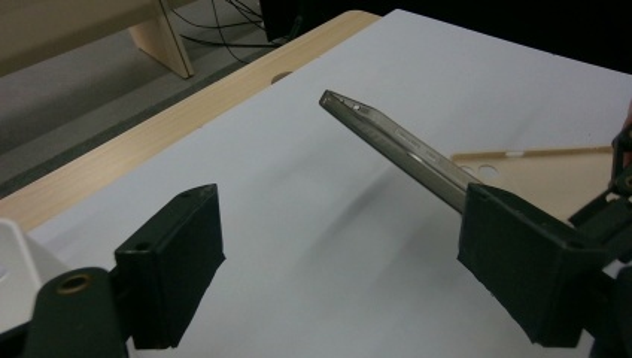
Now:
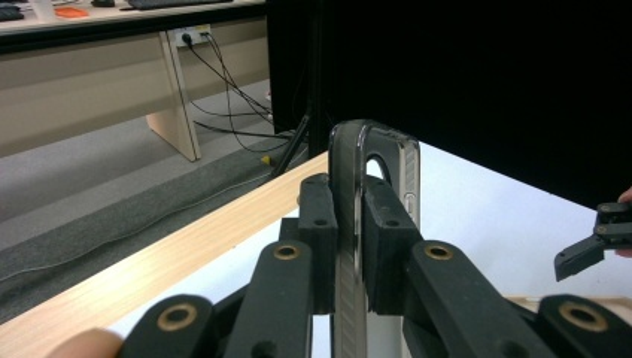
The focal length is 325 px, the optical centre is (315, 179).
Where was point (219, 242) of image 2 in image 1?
[188, 127]
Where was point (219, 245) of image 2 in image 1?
[188, 129]
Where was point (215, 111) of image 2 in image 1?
[203, 23]
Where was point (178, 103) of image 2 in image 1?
[158, 12]
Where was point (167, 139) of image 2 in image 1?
[157, 57]
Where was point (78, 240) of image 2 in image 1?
hidden
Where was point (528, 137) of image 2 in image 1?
[543, 14]
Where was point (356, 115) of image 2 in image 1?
[351, 6]
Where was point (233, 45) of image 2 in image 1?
out of view
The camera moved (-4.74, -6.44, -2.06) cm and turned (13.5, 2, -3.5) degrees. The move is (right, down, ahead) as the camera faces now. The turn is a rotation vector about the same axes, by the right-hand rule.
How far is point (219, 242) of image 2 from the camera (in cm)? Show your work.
Match in image 1: (188, 127)
Lens distortion: small
With the camera's turn undone = (188, 127) rotated by (-13.5, -2, 3.5) degrees = (177, 196)
Parallax in y = 196 - 242 = -46 px
Pixels from centre = 196 - 179 = 17 px
Depth = (focal length * move down - pixels from centre * move ahead) / parallax = (325 * (-6.44) - 17 * (-2.06)) / (-46) = (-2093 - (-35.02)) / (-46) = -2057.98 / (-46) = 44.7 cm
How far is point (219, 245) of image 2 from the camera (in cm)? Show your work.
Match in image 1: (188, 129)
Lens distortion: small
With the camera's turn undone = (188, 129) rotated by (-13.5, -2, 3.5) degrees = (177, 198)
Parallax in y = 198 - 245 = -47 px
Pixels from centre = 198 - 179 = 19 px
Depth = (focal length * move down - pixels from centre * move ahead) / parallax = (325 * (-6.44) - 19 * (-2.06)) / (-47) = (-2093 - (-39.14)) / (-47) = -2053.86 / (-47) = 43.7 cm
